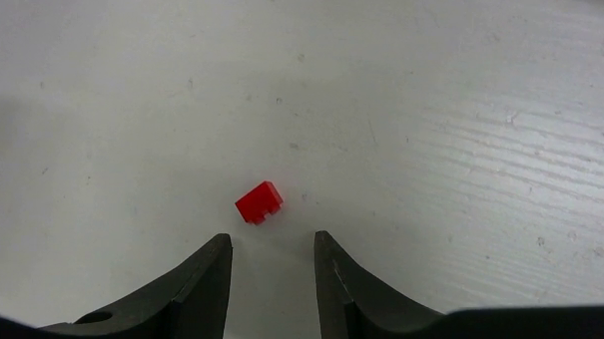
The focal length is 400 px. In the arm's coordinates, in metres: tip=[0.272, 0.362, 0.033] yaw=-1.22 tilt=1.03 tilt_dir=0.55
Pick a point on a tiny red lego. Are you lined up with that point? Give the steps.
Tiny red lego: pixel (260, 201)
Where the gripper would land if it went straight down: (281, 241)
Gap right in the picture ≈ -0.007 m
Gap up in the picture ≈ 0.015 m
Picture right, in the arm's axes = (cos(yaw), sin(yaw)) = (cos(-1.22), sin(-1.22)) = (0.344, -0.939)
Picture up, in the arm's axes = (-sin(yaw), cos(yaw)) = (0.939, 0.344)
Move = gap right · picture right + gap up · picture up = -0.007 · (0.344, -0.939) + 0.015 · (0.939, 0.344) = (0.012, 0.012) m
New position = tip + move = (0.272, 0.362) + (0.012, 0.012) = (0.284, 0.374) m
Distance to move = √(0.012² + 0.012²) = 0.017 m
Lined up (within 0.02 m)? 0.017 < 0.02, so yes
